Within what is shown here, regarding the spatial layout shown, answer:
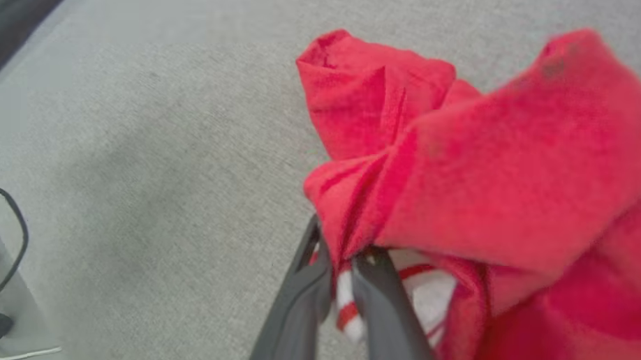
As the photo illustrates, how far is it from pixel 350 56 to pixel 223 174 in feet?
0.336

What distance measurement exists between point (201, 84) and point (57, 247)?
15.9 cm

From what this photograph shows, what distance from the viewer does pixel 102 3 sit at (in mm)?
407

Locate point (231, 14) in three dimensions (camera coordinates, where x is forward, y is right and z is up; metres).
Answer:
(0.295, -0.074, 0.139)

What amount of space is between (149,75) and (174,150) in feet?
0.305

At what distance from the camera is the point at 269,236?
183 mm

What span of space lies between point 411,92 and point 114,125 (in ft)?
0.773

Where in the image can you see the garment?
[521,184]

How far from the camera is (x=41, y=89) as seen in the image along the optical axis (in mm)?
356

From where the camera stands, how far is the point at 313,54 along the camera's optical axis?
0.678ft

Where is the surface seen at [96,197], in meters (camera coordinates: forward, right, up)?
(0.251, -0.162, -0.012)

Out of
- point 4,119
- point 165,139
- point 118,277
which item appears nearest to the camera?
point 118,277

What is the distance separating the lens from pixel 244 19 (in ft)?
0.933

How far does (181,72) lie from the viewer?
0.904 ft

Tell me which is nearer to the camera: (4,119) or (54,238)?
(54,238)

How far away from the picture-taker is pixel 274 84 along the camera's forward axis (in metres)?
0.233

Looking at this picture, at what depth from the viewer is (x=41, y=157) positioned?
30.1 centimetres

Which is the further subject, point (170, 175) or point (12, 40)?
point (170, 175)
